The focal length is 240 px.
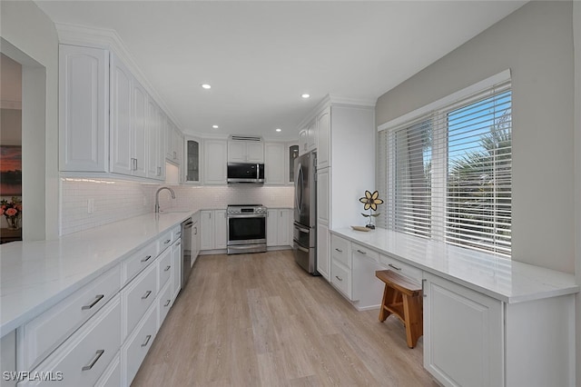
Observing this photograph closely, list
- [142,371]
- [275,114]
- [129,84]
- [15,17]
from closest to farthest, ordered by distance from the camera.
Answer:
[15,17]
[142,371]
[129,84]
[275,114]

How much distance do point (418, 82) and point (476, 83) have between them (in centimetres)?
69

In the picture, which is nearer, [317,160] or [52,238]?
[52,238]

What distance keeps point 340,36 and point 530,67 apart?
1.24m

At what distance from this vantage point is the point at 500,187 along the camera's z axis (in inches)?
68.7

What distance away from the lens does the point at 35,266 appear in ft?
3.65

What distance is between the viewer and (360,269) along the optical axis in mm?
2602

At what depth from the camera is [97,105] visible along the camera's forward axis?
5.90ft

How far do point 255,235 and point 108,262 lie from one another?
3.90m

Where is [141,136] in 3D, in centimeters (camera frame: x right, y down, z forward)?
(-150, -57, 245)

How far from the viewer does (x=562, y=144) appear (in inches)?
54.6

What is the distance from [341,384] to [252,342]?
79cm

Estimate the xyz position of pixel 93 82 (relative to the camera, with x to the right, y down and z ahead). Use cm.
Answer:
(-145, -82, 179)

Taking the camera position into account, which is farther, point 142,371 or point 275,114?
point 275,114

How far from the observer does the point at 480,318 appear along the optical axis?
1.23 metres

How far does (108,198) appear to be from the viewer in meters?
2.54

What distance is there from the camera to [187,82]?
8.64 feet

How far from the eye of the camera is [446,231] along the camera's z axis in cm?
219

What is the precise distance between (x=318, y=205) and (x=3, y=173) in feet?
10.4

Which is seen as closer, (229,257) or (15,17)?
(15,17)

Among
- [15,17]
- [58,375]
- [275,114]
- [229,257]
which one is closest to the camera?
[58,375]

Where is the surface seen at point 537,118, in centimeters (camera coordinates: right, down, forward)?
(152, -46, 150)

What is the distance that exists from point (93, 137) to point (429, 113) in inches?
114
